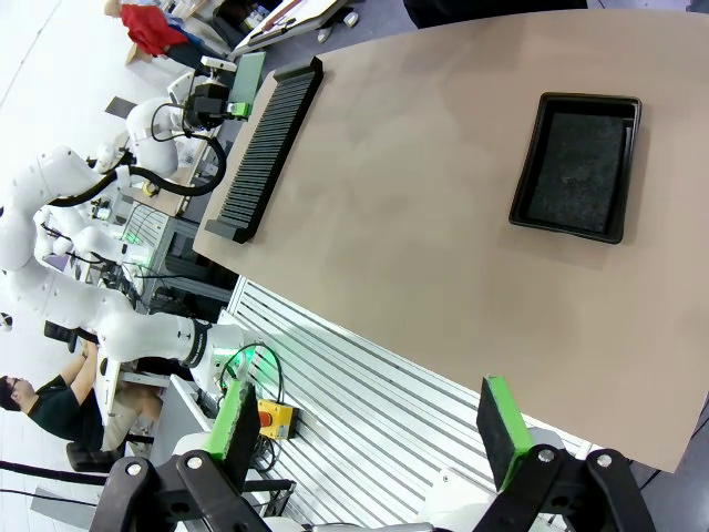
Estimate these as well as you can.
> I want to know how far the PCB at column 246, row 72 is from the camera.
It's 70.9 centimetres away.
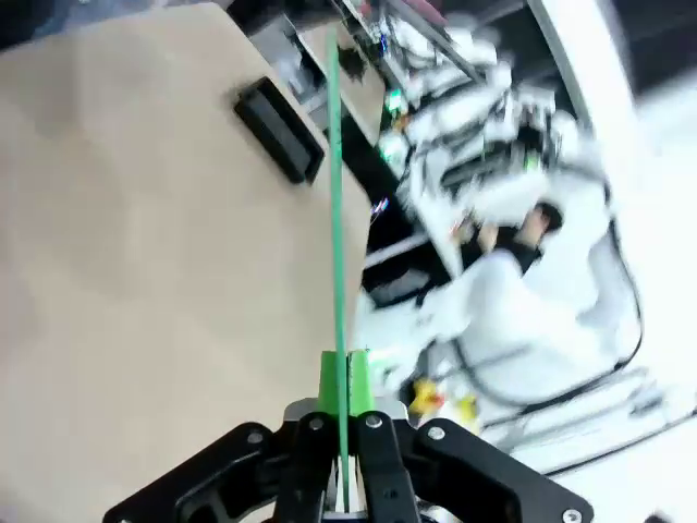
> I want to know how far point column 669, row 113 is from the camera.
It's 268.2 centimetres away.
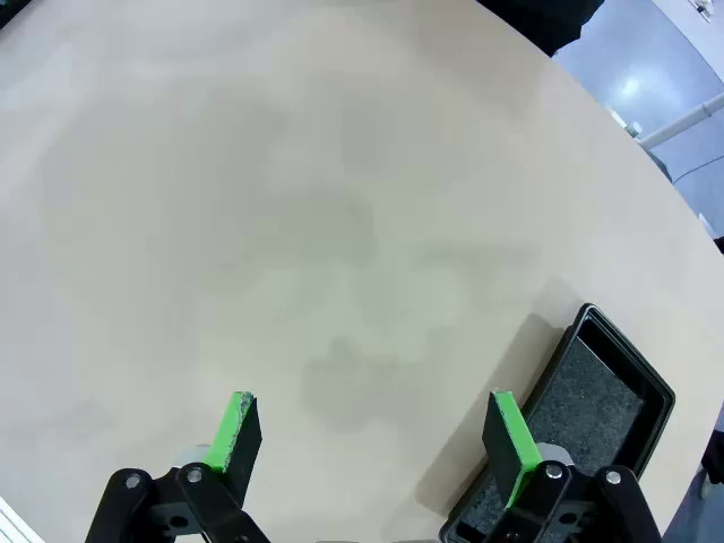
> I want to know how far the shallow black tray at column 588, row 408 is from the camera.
It's 26.1 centimetres away.
